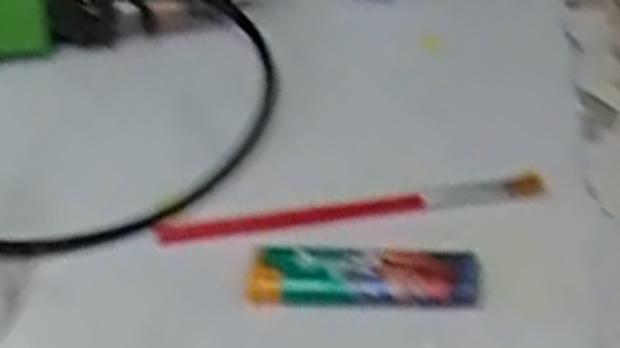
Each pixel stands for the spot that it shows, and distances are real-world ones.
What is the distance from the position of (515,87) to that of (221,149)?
4.97 inches

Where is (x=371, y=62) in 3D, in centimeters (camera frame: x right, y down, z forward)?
(2.7, -4.9, 54.9)

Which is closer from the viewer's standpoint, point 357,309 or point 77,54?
point 357,309

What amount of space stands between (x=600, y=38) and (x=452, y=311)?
182 millimetres

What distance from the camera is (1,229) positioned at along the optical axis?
503mm

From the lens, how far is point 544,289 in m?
0.435

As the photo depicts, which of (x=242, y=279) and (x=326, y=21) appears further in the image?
(x=326, y=21)

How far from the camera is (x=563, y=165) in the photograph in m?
0.486

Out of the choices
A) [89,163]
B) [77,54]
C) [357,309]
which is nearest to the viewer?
[357,309]

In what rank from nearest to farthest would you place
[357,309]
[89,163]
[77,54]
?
[357,309] < [89,163] < [77,54]

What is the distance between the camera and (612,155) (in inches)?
19.12

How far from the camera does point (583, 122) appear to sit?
503 mm

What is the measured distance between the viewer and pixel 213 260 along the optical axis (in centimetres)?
45.1

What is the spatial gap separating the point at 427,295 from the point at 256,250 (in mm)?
63

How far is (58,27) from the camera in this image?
566mm

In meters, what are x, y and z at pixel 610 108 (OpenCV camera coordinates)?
(0.122, -0.027, 0.510)

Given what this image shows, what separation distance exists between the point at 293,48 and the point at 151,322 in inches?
6.67

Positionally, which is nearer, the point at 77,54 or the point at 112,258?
the point at 112,258

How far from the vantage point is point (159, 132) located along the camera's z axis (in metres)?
0.534

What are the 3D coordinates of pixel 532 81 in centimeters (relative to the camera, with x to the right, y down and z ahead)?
(9.4, -3.9, 53.1)

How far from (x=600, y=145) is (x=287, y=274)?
0.139 m

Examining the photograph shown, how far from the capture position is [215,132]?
0.525 m

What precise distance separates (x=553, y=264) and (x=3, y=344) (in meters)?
0.191
